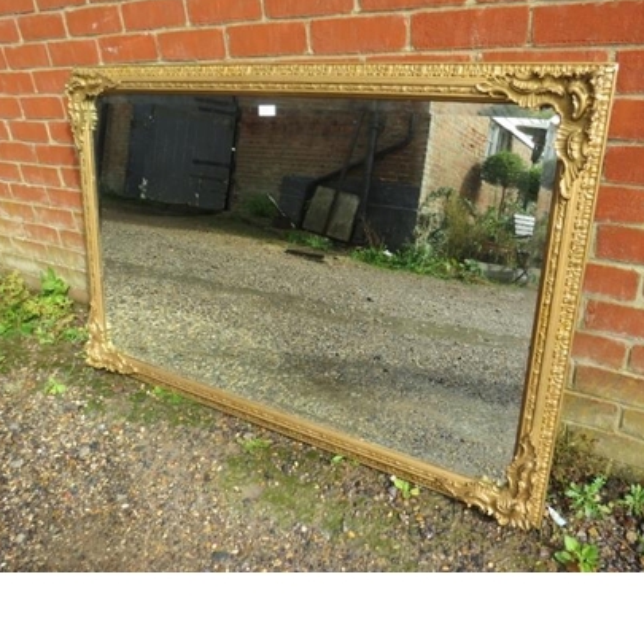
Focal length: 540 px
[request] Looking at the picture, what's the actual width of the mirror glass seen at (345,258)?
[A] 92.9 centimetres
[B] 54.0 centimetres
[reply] A
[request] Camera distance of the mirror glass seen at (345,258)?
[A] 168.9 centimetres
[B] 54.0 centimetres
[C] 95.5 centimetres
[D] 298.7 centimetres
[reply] C
